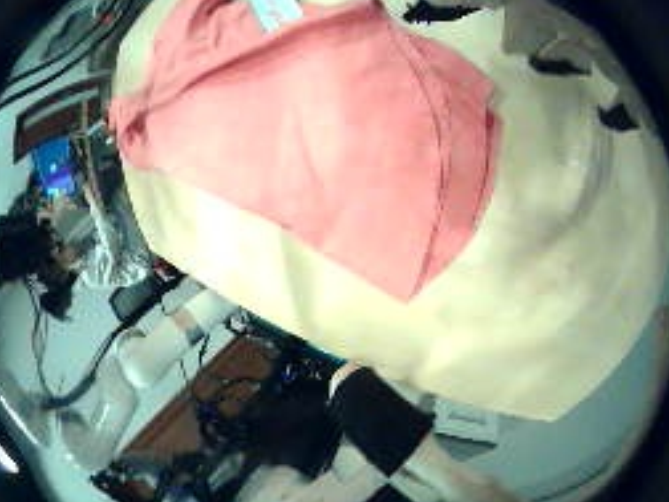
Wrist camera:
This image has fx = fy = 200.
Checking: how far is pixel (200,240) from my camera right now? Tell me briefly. It's about 34.6 centimetres away.
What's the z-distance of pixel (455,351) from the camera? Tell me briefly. It's about 20.4 centimetres away.
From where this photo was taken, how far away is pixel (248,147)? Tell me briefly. 18.6 centimetres from the camera.
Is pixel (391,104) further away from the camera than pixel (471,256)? No
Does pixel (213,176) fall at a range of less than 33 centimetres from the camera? Yes
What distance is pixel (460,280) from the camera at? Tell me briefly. Depth: 17.0 centimetres.
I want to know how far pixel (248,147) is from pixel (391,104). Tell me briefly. It's about 14.4 centimetres.
